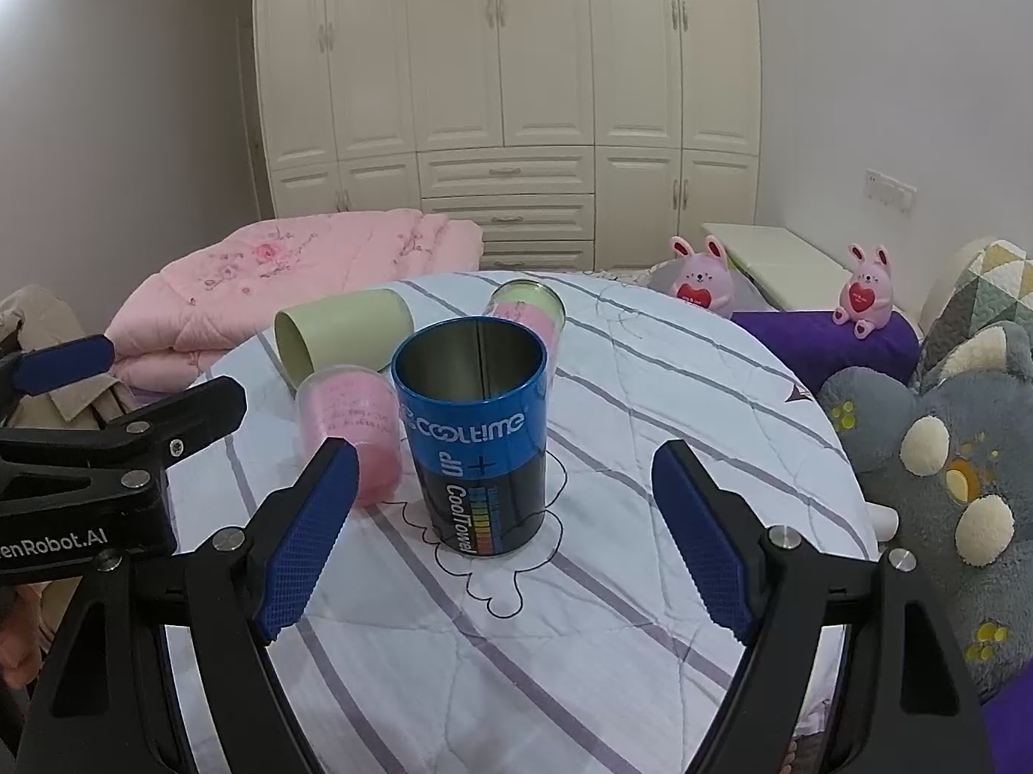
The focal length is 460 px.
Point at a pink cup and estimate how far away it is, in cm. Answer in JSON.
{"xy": [351, 420], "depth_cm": 24.1}
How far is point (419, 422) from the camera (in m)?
0.176
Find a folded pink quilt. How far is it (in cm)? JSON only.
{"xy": [303, 271], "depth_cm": 108.0}
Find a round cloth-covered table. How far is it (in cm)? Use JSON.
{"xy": [587, 622], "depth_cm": 17.6}
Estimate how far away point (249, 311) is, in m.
0.878
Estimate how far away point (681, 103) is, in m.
1.717
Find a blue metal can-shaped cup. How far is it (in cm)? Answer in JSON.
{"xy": [475, 437], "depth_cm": 17.3}
